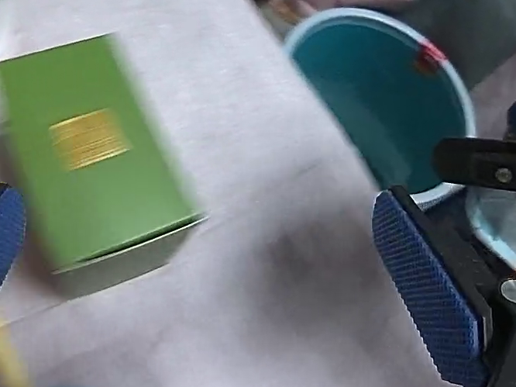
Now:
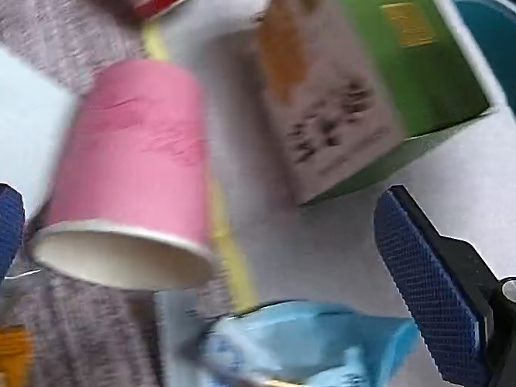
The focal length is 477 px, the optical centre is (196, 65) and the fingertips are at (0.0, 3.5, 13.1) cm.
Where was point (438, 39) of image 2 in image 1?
[133, 146]
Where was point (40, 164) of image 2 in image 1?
out of view
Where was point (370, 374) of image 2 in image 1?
out of view
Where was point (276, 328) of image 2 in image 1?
out of view
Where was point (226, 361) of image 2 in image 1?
out of view
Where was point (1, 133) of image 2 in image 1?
out of view
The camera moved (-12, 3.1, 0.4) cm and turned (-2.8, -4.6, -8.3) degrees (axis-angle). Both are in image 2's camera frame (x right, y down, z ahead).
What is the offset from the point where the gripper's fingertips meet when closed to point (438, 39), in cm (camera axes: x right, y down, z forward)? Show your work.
Same point in image 1: (133, 146)
Lens distortion: too large to triangulate
Estimated depth ≈ 18.6 cm
Right of the camera ≈ 10.4 cm
Down from the camera ≈ -1.1 cm
From the fingertips = (right, down, depth) - fingertips = (10.4, -1.1, 18.6) - (0.0, 3.5, 13.1) = (10.4, -4.6, 5.5) cm
Is that point where the fingertips would close? no
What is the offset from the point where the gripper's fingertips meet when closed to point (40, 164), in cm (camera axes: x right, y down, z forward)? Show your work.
Same point in image 1: out of view, so can't triangulate
Estimated depth ≈ 20.3 cm
Right of the camera ≈ -7.0 cm
Down from the camera ≈ 4.4 cm
From the fingertips = (right, down, depth) - fingertips = (-7.0, 4.4, 20.3) - (0.0, 3.5, 13.1) = (-7.0, 0.9, 7.2) cm
Is that point where the fingertips would close? no
